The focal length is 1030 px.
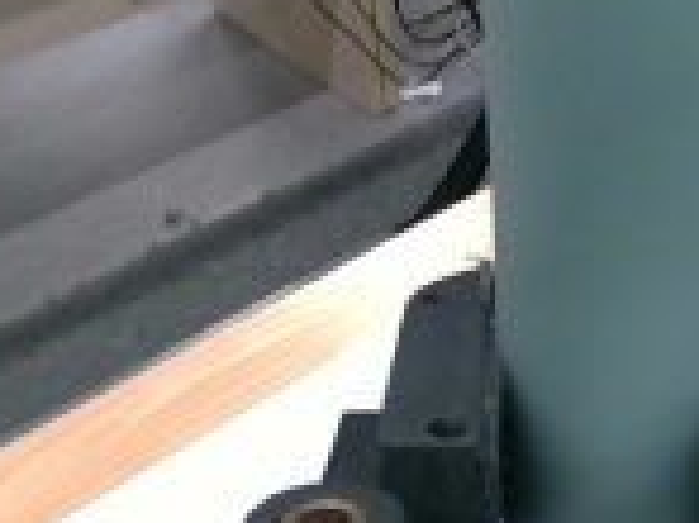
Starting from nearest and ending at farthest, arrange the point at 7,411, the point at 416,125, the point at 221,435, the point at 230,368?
the point at 221,435, the point at 230,368, the point at 7,411, the point at 416,125

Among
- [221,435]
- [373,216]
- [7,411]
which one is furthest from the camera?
[373,216]

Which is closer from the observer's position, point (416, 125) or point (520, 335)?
point (520, 335)

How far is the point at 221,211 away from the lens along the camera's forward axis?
1622 millimetres

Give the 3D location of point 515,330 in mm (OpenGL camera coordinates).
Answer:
(14, -6, -87)

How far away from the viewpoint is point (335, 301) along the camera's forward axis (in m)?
0.552

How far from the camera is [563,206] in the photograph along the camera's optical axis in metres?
0.076

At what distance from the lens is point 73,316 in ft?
4.906

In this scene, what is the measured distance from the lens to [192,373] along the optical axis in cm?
53.0

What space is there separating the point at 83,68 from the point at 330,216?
2.305ft

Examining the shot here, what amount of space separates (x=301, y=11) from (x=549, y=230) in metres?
1.769

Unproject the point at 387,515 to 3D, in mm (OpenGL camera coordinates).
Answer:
(3, -18, -71)

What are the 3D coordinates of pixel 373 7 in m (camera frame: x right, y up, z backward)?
(0.043, 0.398, -1.639)

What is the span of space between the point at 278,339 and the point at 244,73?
4.798 feet

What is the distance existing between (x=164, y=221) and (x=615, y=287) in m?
1.579

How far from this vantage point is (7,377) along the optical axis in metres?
1.421

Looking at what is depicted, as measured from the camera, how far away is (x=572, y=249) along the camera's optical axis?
7.8cm

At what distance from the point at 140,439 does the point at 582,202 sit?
448 mm

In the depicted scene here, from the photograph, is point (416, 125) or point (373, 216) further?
point (416, 125)

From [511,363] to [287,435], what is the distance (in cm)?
38.9

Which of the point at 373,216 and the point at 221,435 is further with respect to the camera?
the point at 373,216

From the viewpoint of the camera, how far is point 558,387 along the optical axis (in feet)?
0.281

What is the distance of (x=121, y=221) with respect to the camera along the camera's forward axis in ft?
5.386
